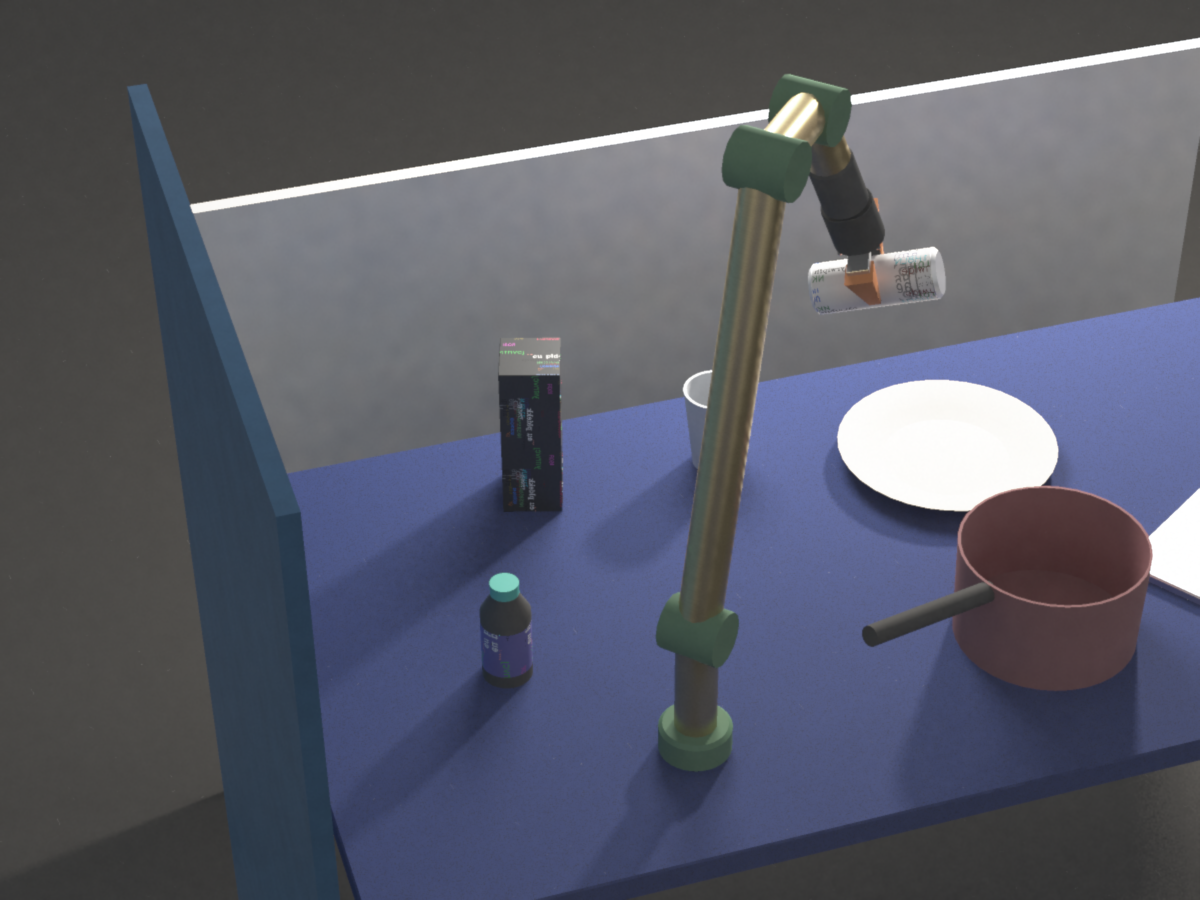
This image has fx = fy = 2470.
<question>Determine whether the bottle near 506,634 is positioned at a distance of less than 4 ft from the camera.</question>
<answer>no</answer>
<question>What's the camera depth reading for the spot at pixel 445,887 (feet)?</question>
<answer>It's 7.6 ft away.</answer>
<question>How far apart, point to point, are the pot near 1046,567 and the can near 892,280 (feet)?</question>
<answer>I get 1.3 ft.</answer>
